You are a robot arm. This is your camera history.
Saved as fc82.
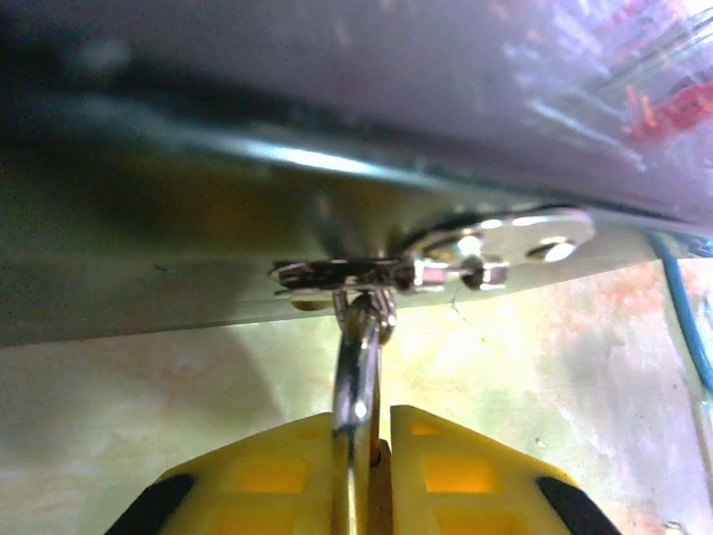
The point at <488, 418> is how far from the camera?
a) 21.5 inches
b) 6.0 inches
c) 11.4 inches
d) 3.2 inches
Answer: b)
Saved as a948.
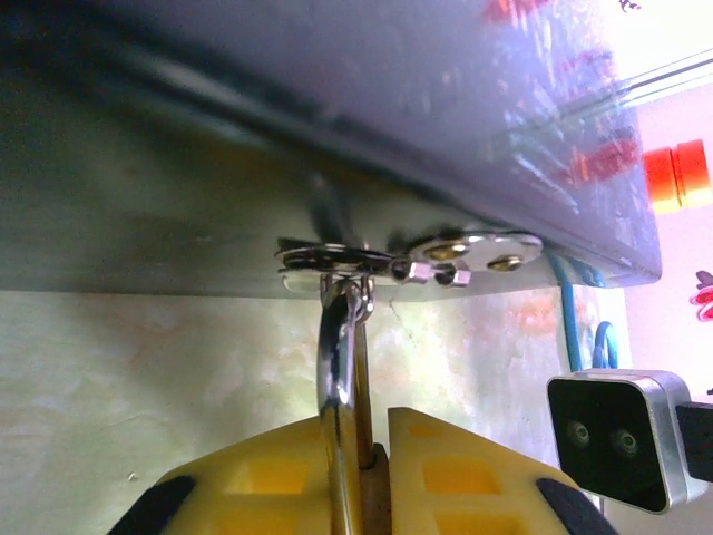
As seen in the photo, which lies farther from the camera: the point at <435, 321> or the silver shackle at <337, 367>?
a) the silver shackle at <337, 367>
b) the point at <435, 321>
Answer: b)
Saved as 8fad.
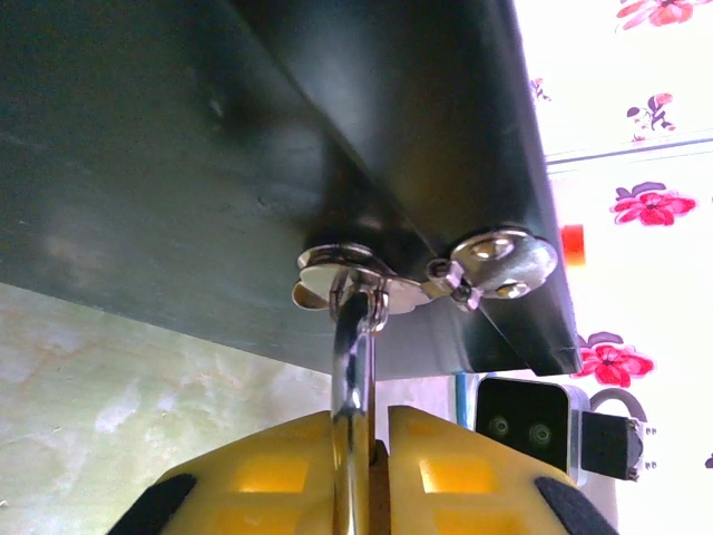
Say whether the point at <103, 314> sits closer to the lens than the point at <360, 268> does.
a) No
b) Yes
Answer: a)
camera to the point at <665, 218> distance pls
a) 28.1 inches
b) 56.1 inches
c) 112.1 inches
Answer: a)
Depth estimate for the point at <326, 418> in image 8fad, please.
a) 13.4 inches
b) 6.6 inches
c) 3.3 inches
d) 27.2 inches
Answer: c)
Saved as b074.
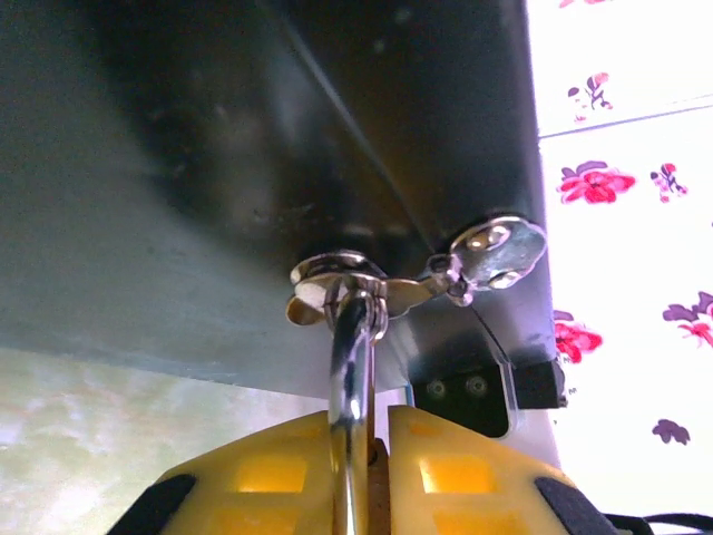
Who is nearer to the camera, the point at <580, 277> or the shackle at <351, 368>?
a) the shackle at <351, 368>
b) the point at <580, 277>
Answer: a)
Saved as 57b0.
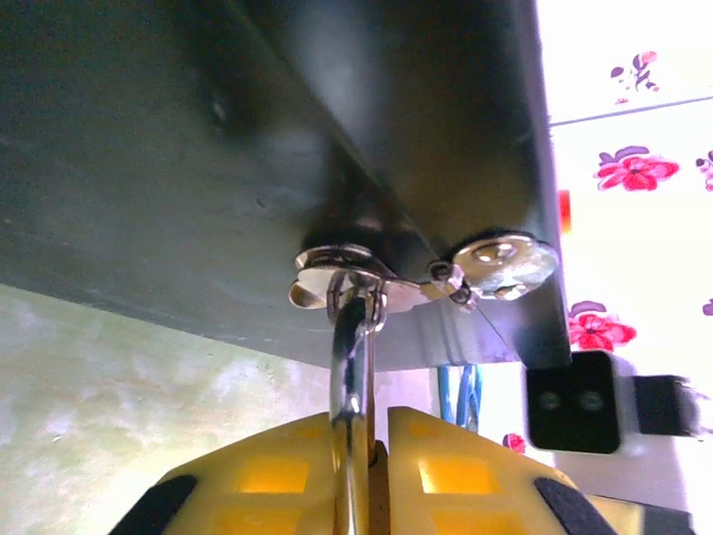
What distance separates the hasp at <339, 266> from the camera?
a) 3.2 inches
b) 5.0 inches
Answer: a)
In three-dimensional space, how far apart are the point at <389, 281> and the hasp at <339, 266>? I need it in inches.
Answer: 0.5 inches
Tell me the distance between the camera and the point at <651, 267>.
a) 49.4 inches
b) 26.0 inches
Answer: b)
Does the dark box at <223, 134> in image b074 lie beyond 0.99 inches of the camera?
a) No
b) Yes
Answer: b)
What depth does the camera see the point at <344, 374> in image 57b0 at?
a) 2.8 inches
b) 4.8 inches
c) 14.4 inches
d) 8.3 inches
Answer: a)
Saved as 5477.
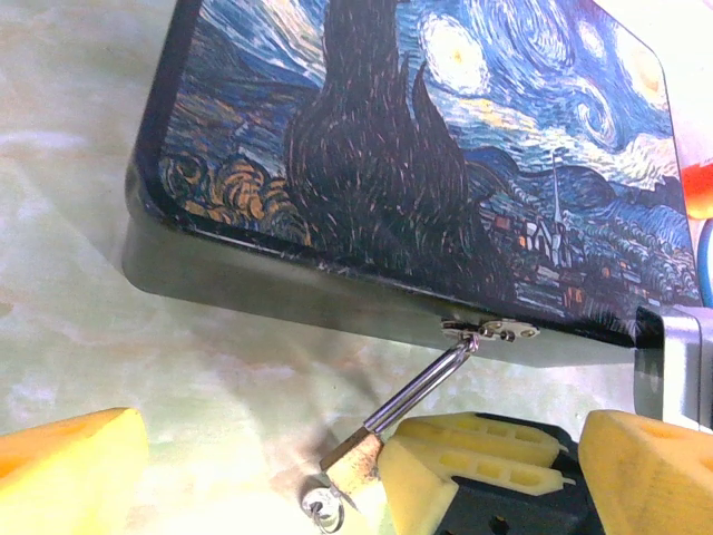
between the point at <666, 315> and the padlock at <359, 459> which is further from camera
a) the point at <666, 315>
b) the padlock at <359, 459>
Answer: b)
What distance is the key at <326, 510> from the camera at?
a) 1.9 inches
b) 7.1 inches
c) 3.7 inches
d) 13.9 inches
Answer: b)
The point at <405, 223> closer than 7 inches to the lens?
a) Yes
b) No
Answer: a)
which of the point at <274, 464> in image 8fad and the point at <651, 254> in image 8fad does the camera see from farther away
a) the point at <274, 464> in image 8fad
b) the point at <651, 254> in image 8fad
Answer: b)
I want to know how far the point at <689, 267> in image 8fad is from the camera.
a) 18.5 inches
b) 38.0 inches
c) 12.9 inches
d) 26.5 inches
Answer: d)
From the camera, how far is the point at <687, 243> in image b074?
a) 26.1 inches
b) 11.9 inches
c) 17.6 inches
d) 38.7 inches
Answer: a)
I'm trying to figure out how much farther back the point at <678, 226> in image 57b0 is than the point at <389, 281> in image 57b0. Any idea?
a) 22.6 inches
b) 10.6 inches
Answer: a)
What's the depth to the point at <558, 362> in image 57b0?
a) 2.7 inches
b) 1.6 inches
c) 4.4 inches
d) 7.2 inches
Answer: d)
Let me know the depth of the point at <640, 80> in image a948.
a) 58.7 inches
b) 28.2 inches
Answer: b)
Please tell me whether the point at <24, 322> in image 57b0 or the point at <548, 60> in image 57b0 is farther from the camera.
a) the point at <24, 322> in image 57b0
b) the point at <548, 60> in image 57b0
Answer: b)
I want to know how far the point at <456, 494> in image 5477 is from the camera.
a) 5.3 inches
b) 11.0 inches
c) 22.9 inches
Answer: a)
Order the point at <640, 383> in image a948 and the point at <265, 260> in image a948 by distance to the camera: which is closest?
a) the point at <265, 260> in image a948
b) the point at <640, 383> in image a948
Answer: a)
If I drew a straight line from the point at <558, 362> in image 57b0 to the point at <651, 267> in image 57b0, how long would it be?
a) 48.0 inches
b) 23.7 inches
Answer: b)
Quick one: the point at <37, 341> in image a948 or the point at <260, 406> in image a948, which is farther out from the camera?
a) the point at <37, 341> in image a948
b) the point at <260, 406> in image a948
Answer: b)
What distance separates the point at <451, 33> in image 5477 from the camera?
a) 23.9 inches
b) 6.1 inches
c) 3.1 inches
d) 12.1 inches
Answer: b)
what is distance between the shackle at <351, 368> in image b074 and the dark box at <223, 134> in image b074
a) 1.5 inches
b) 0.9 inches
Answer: a)
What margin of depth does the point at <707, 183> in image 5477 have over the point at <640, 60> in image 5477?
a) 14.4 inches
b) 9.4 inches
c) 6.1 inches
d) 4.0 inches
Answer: c)
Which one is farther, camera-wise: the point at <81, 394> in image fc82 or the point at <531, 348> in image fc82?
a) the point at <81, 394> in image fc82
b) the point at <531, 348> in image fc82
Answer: b)
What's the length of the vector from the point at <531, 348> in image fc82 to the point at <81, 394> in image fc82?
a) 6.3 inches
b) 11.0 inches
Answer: a)
